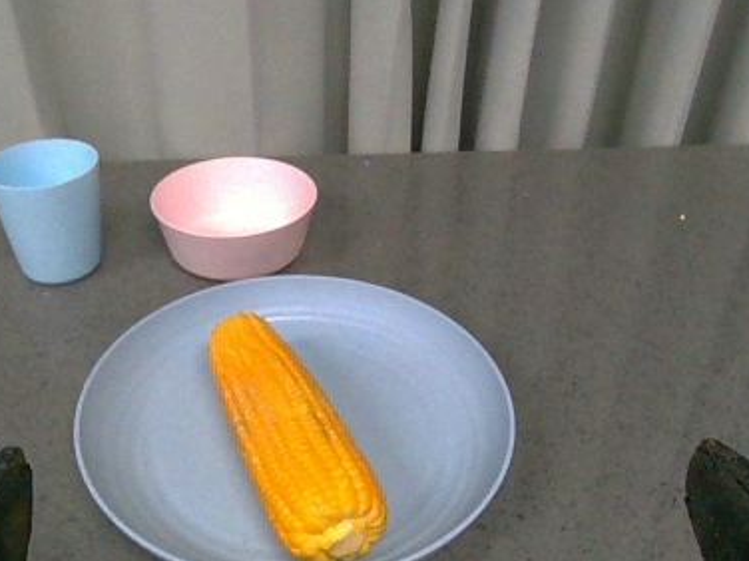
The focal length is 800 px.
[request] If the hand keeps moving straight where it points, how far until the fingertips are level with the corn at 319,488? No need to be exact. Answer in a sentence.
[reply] The axial distance from the jaws to the corn at 319,488 is 7 inches.
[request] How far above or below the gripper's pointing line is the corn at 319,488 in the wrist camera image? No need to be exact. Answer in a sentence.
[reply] The tool-frame vertical offset from the gripper line to the corn at 319,488 comes out to 7 inches down.
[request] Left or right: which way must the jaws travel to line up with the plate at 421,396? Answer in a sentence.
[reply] To reach the plate at 421,396, the hand has to go right.
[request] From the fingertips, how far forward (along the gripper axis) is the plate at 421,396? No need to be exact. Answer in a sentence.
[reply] For the fingertips to be even with the plate at 421,396, the arm must advance 11 inches.
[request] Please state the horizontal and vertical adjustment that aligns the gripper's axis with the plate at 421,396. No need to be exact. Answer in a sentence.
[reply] The alignment correction needed for the plate at 421,396 in gripper coordinates is 3 inches right and 8 inches down.
